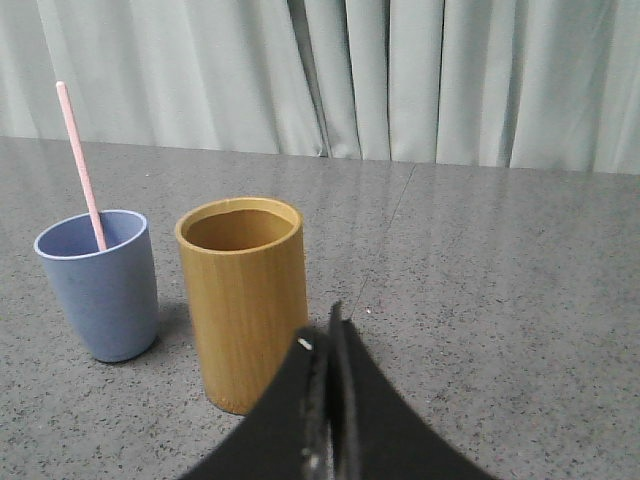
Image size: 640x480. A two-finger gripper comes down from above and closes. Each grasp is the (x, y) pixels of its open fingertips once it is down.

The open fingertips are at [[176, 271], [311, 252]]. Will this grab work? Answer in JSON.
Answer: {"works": true}

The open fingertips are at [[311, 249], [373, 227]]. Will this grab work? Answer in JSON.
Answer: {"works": false, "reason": "finger_hits_object"}

